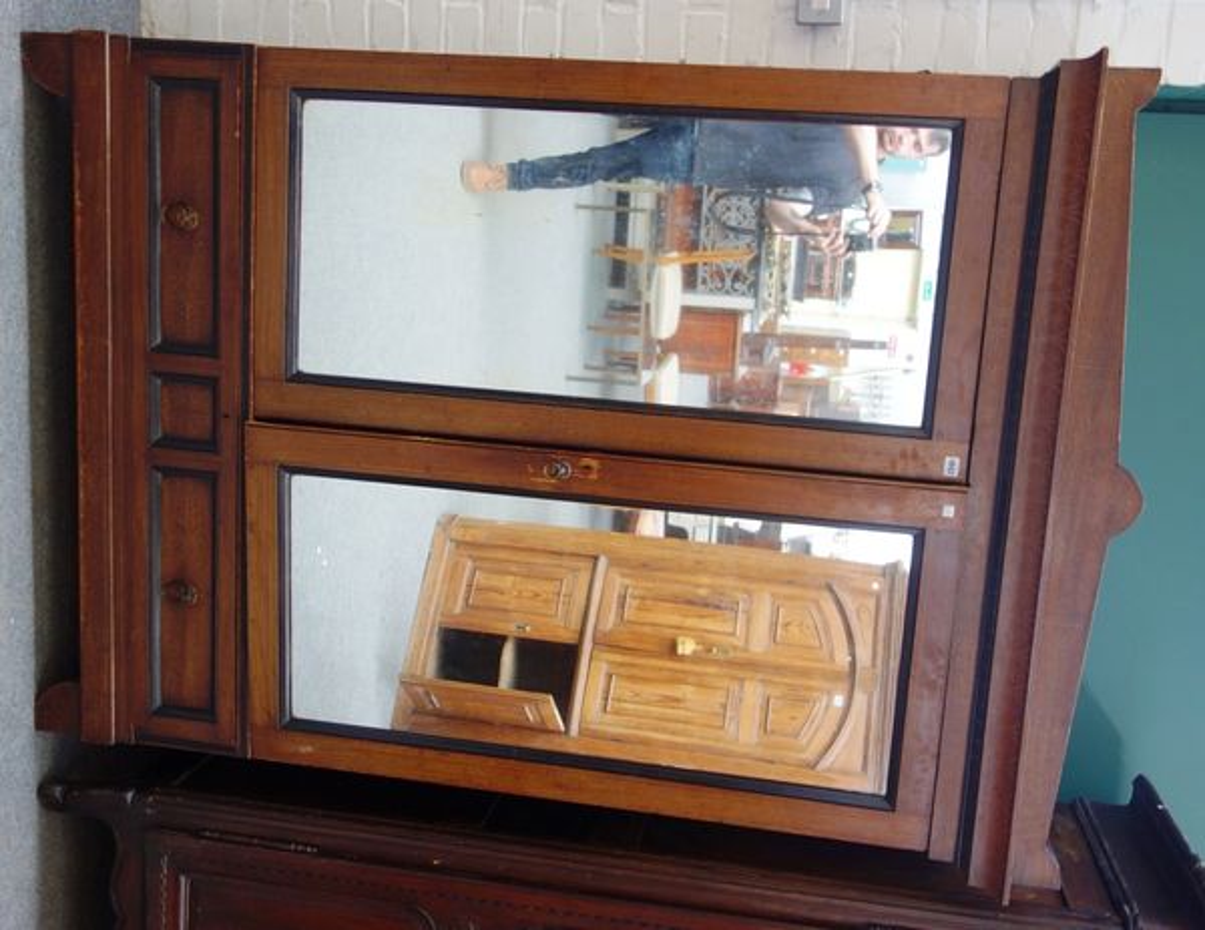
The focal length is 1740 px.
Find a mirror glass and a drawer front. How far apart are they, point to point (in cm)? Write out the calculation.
Mirror glass: at (621, 258), depth ~ 308.8 cm
Drawer front: at (181, 398), depth ~ 319.9 cm
Offset across the image ~ 84.3 cm
Depth offset = 319.9 - 308.8 = 11.1 cm
Straight-line distance = sqrt(offset across the image**2 + depth offset**2) = sqrt(84.3**2 + 11.1**2) = 85.0 cm
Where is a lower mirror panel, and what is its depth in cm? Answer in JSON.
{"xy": [597, 633], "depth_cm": 320.5}
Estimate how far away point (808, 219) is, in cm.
302.9
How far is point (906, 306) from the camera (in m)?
3.00
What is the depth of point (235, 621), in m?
3.25
